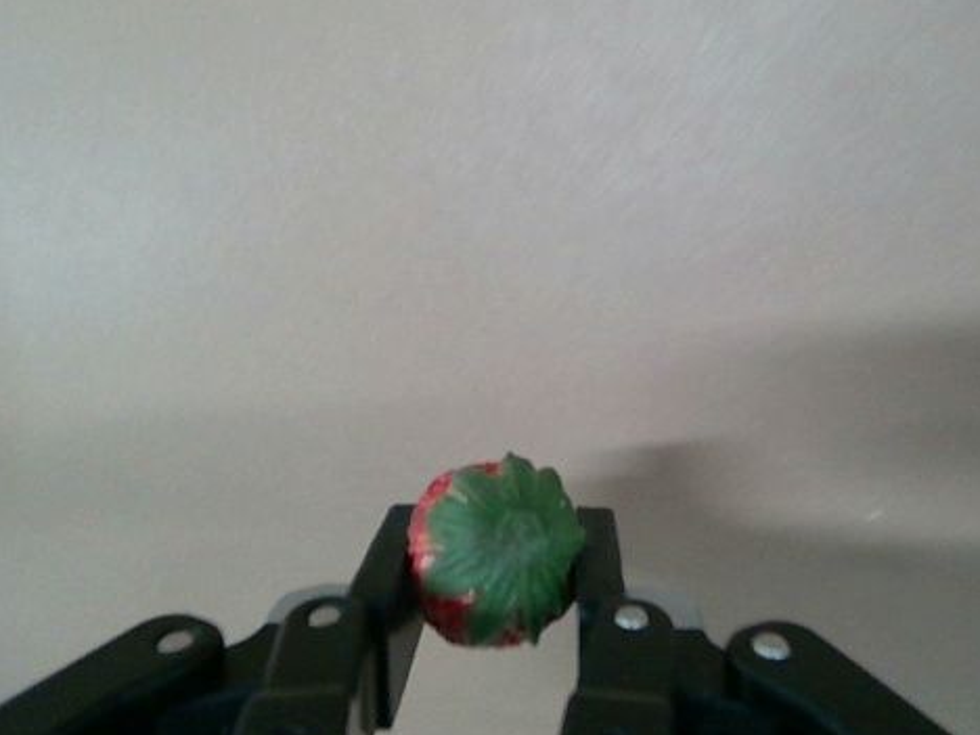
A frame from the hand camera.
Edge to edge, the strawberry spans 0.029 metres.
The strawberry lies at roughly 0.131 metres from the camera.
